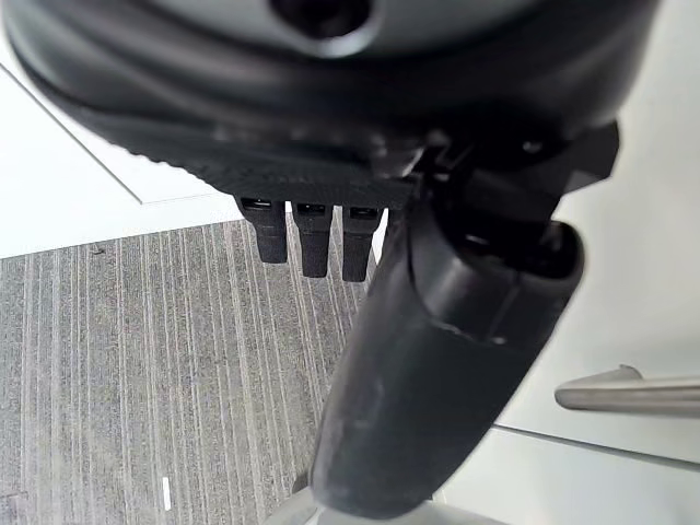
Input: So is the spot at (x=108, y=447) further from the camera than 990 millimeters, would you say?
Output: no
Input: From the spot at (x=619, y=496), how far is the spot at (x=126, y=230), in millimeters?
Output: 909 millimeters
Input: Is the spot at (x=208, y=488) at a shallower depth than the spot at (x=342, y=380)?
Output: no
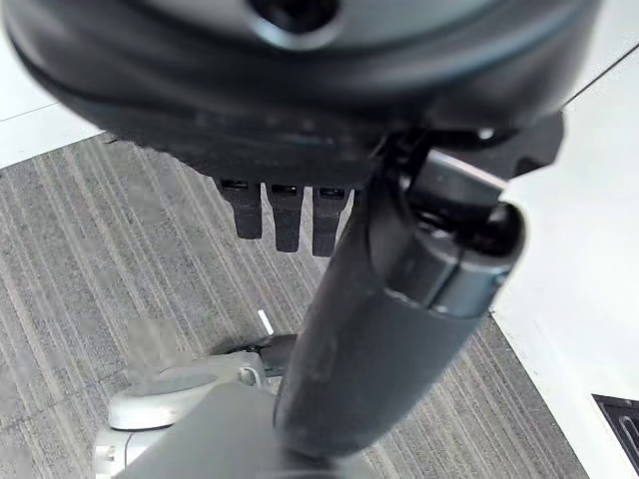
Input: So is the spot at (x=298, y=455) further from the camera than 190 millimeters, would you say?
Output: no
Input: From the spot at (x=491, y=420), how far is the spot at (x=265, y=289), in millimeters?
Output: 603 millimeters
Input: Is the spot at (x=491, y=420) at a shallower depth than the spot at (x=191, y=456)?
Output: no
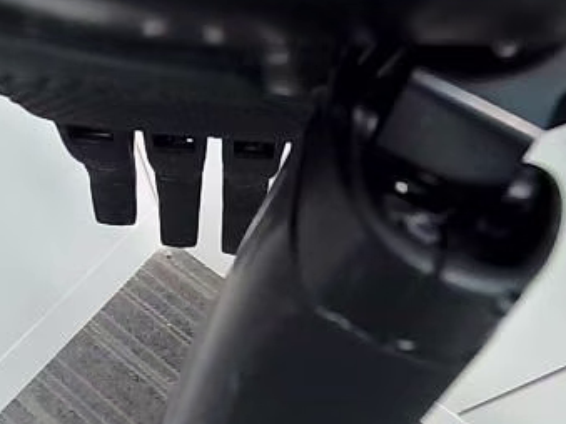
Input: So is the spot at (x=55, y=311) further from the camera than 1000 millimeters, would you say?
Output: no
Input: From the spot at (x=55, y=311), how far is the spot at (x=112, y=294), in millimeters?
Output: 115 millimeters
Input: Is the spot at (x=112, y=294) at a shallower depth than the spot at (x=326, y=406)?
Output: no
